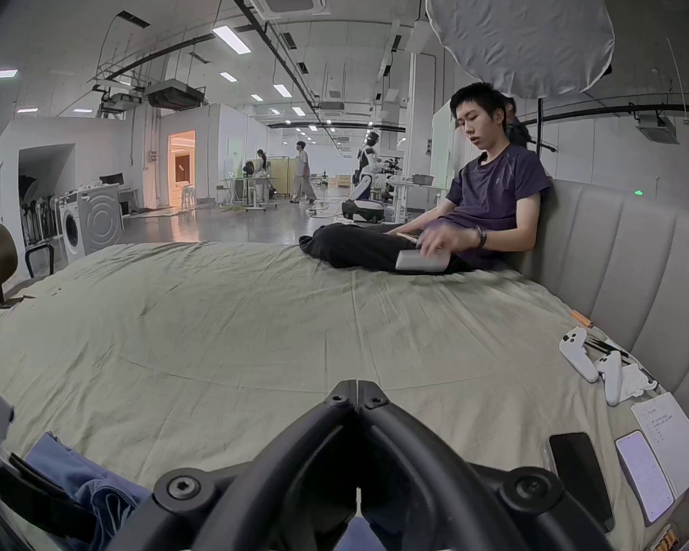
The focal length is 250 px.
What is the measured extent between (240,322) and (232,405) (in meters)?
0.212

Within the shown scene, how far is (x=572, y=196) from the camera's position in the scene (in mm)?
518

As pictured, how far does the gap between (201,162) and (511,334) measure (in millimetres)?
7304

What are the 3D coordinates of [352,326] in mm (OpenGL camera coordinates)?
(16, -98, -483)

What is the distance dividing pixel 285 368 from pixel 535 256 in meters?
0.828

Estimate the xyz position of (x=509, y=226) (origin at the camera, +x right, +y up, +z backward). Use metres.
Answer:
(0.544, 0.163, -0.710)

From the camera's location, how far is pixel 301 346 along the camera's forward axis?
418mm

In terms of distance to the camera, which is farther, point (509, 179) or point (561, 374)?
point (509, 179)

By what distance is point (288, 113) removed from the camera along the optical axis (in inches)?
237.72

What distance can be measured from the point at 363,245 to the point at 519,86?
107.5 cm

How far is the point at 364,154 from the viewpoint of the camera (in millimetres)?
3947

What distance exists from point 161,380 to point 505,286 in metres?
0.851

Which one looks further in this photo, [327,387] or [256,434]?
[327,387]

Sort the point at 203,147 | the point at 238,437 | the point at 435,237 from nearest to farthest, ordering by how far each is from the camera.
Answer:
1. the point at 238,437
2. the point at 435,237
3. the point at 203,147

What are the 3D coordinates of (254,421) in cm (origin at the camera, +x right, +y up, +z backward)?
(-11.3, -18.0, -26.8)

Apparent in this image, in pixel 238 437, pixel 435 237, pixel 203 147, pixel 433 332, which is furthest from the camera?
pixel 203 147

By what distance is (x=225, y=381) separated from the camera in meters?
0.324

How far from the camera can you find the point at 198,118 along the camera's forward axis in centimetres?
517.1

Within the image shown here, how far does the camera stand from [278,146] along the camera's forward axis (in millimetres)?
6111

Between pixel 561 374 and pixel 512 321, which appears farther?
pixel 512 321

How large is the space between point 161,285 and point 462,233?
2.814 feet

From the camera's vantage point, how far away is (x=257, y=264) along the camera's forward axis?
78.2 cm

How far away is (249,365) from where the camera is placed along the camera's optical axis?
0.363m
